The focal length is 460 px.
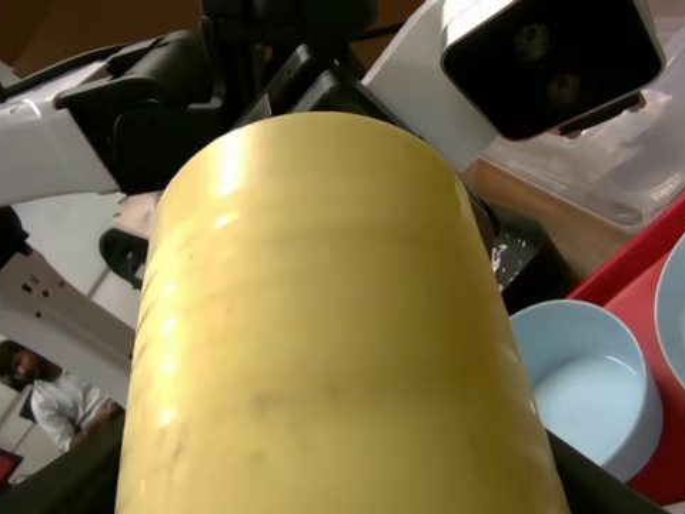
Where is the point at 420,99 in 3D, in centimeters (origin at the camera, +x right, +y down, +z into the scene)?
(2.2, -4.4, 12.9)

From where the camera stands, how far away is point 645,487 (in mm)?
256

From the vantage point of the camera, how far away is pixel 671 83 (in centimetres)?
39.7

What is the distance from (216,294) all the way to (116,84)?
0.584ft

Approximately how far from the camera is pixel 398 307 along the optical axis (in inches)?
2.42

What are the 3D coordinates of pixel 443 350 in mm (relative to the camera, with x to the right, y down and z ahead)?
(13, 12, 61)

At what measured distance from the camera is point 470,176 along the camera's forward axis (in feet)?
1.875

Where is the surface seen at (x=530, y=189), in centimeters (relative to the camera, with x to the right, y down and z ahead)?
(18.9, -6.8, 47.2)

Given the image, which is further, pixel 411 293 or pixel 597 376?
pixel 597 376

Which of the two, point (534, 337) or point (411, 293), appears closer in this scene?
point (411, 293)

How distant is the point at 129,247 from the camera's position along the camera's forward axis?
318.4cm

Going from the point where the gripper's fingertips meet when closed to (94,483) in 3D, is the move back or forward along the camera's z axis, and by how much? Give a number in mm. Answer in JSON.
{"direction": "back", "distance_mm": 30}

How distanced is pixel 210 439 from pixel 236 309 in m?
0.016

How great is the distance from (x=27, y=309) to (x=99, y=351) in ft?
0.210

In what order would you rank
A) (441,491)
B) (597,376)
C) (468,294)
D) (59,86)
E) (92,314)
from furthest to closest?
(92,314) > (597,376) > (59,86) > (468,294) > (441,491)

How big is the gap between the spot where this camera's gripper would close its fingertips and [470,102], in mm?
91

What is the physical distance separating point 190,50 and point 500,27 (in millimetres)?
153

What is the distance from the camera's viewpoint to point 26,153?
232mm

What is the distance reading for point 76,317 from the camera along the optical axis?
0.370 metres

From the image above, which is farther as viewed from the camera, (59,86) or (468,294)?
(59,86)

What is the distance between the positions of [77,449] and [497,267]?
418mm

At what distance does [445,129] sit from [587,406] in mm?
248

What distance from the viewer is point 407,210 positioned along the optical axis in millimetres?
71

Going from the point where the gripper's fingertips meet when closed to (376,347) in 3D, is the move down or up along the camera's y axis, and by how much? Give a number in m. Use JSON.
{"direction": "up", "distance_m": 0.023}

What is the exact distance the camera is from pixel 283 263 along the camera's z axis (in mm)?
62

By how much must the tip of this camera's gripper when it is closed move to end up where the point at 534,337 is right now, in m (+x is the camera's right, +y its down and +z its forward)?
(0.138, 0.022, 0.234)

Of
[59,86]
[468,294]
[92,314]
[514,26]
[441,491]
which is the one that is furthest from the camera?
[92,314]
